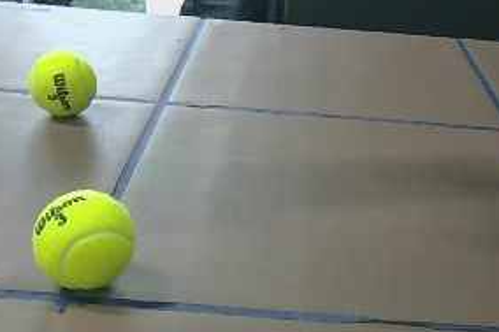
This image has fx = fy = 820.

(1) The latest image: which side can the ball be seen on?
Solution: left
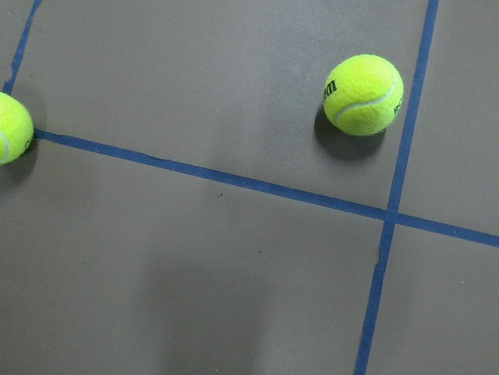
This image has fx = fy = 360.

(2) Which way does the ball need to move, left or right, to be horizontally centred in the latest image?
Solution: left
